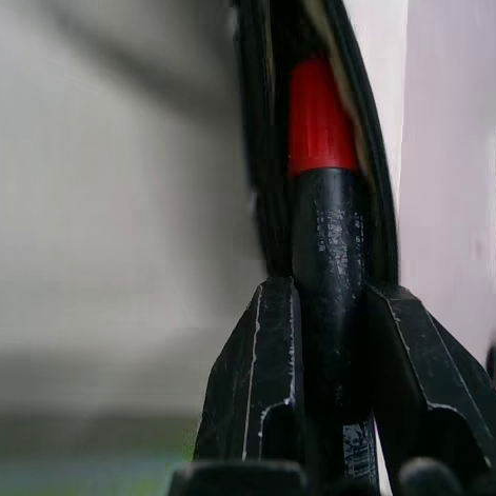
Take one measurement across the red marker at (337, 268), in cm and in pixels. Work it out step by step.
Actual size ≈ 1.6 cm
Endpoints: (293, 270), (368, 268)
Size in pixels = √((368 − 293)² + (270 − 268)²) = 75 px
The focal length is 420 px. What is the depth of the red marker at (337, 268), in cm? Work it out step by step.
Depth = focal length × actual size / size in pixels = 420 × 1.6 / 75 = 9.0 cm
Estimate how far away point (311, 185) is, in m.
0.093
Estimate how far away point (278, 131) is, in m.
0.103
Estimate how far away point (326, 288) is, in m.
0.086
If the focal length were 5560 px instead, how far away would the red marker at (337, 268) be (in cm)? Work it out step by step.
Depth = focal length × actual size / size in pixels = 5560 × 1.6 / 75 = 118.6 cm
